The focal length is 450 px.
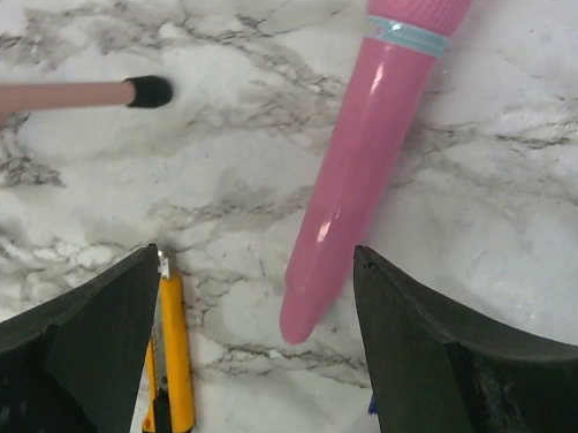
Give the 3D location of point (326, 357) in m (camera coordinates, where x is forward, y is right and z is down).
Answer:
(0.278, 0.022, 0.085)

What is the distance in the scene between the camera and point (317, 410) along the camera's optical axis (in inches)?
11.37

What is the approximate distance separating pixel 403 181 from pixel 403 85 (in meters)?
0.059

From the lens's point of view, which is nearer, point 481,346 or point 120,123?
point 481,346

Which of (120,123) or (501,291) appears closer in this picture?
(501,291)

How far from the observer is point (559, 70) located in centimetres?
20.5

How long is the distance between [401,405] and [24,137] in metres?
0.328

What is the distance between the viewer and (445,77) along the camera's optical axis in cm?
22.1

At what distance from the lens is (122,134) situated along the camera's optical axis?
0.957ft

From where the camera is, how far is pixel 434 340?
75 mm

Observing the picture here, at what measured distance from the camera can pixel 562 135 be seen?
21.0 cm

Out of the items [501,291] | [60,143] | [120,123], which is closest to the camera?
[501,291]

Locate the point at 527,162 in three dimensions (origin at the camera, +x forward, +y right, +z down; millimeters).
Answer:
(218, 114, -26)

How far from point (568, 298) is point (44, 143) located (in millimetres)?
339

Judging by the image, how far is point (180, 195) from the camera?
0.942 feet

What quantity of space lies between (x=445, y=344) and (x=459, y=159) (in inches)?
6.86

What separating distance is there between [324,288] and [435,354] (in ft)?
0.535

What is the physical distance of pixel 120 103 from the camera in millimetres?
249

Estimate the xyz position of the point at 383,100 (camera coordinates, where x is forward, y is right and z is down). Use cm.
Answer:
(19.9, 4.2, -5.1)

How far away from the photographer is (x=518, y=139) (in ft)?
0.711

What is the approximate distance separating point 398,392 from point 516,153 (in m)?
0.162

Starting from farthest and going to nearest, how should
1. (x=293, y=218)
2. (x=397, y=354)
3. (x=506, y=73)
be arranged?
(x=293, y=218) > (x=506, y=73) > (x=397, y=354)

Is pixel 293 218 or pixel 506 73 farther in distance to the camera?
pixel 293 218
